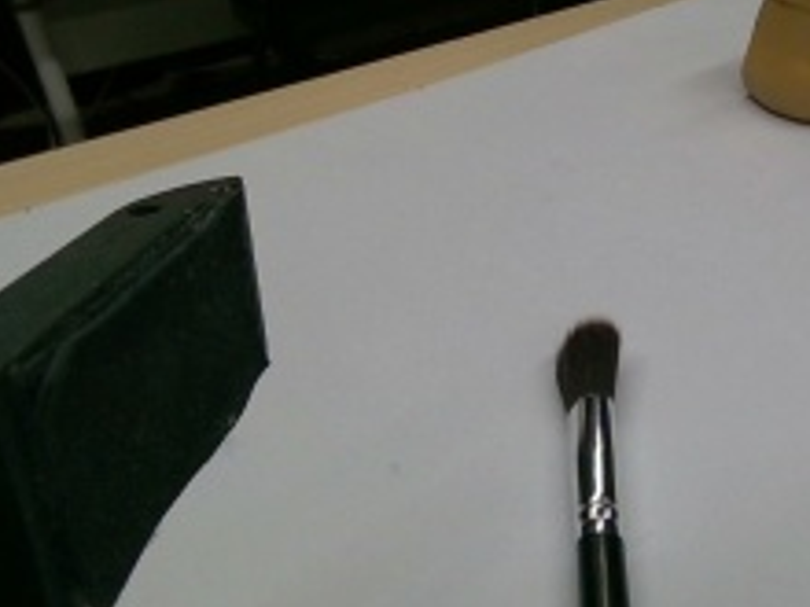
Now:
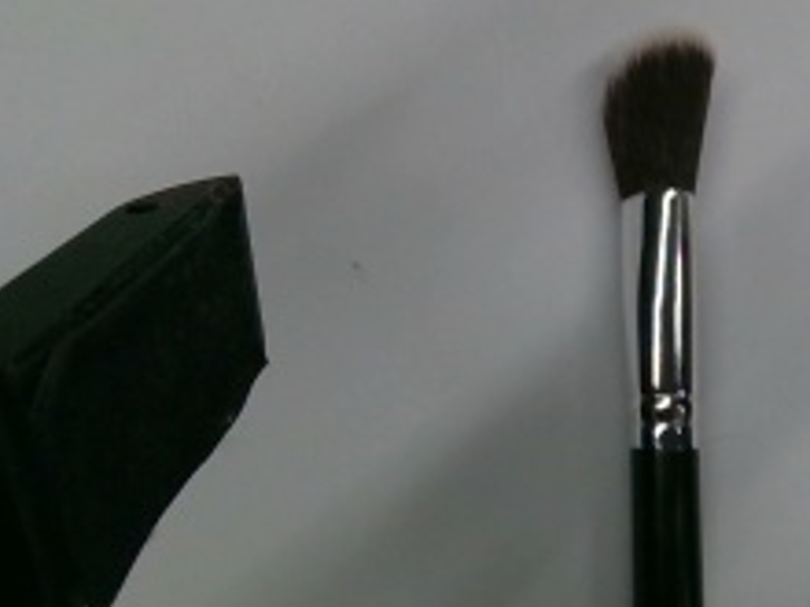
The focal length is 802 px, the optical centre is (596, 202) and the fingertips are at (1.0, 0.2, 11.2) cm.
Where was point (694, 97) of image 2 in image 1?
[607, 348]
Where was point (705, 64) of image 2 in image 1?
[614, 335]
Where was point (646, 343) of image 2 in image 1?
[583, 476]
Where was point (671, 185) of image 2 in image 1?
[597, 393]
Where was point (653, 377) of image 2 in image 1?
[589, 496]
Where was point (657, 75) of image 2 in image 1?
[583, 337]
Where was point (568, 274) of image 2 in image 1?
[532, 458]
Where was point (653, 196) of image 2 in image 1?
[585, 400]
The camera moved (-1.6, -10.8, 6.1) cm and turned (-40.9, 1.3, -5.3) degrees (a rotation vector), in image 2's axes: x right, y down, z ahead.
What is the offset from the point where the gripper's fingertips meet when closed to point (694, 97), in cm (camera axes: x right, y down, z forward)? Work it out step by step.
In image 1: (607, 348)
Lens distortion: small
Corrected for the turn = (607, 348) rotated by (40.9, -1.3, 5.3) degrees = (603, -271)
Disparity in y = -271 − 97 = -368 px
Pixels from centre = -271 − 202 = -473 px
Depth = (focal length × move down − pixels from centre × move ahead) / disparity = (802 × (-10.8) − (-473) × 6.1) / (-368) = (-8661.6 − (-2885.3)) / (-368) = -5776.3 / (-368) = 15.7 cm
Right of the camera = (x − centre x) × depth / focal length = (694 − 596) × 15.7 / 802 = 1.9 cm
Down from the camera = (y − centre y) × depth / focal length = (97 − 202) × 15.7 / 802 = -2.1 cm
Offset = (right, down, depth) − fingertips = (1.9, -2.1, 15.7) − (1.0, 0.2, 11.2) = (0.9, -2.3, 4.5) cm
Between the fingers? no
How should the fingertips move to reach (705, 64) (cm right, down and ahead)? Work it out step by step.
In image 1: (614, 335)
Lens distortion: small
Corrected for the turn = (614, 335) rotated by (40.9, -1.3, 5.3) degrees = (613, -288)
Disparity in y = -288 − 64 = -352 px
Pixels from centre = -288 − 202 = -490 px
Depth = (focal length × move down − pixels from centre × move ahead) / disparity = (802 × (-10.8) − (-490) × 6.1) / (-352) = (-8661.6 − (-2989)) / (-352) = -5672.6 / (-352) = 16.1 cm
Right of the camera = (x − centre x) × depth / focal length = (705 − 596) × 16.1 / 802 = 2.2 cm
Down from the camera = (y − centre y) × depth / focal length = (64 − 202) × 16.1 / 802 = -2.8 cm
Offset = (right, down, depth) − fingertips = (2.2, -2.8, 16.1) − (1.0, 0.2, 11.2) = (1.2, -3.0, 4.9) cm
Between the fingers? no
